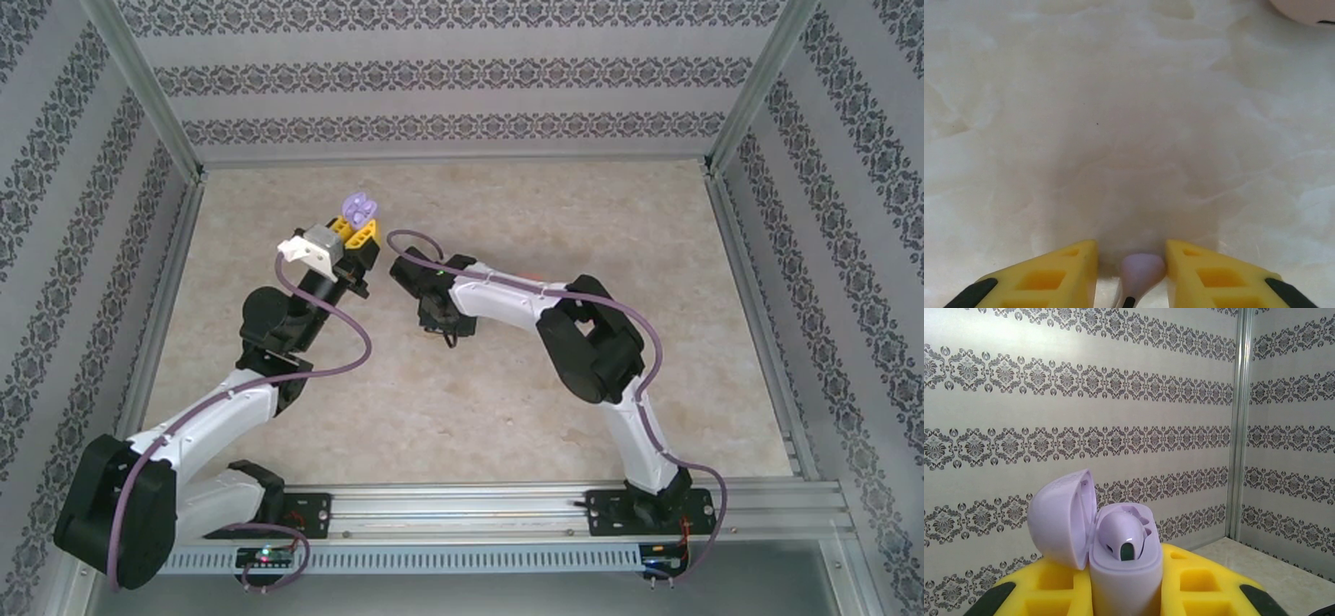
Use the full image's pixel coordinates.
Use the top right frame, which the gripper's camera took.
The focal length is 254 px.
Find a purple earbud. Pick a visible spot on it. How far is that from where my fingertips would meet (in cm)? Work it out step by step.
Where the fingertips would meet: at (1131, 252), depth ≈ 9.3 cm
Purple earbud: at (1142, 268), depth ≈ 8.8 cm
Ahead = object depth - fingertip depth = 8.8 - 9.3 = -0.5 cm
Right of the fingertips ≈ 0.4 cm
Down from the fingertips ≈ 0.4 cm
Straight-line distance = √(ahead² + right² + down²) = √((-0.5)² + 0.4² + 0.4²) = 0.8 cm
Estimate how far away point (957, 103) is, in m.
0.088
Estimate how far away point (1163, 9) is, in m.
0.081
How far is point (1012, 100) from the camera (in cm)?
8.7
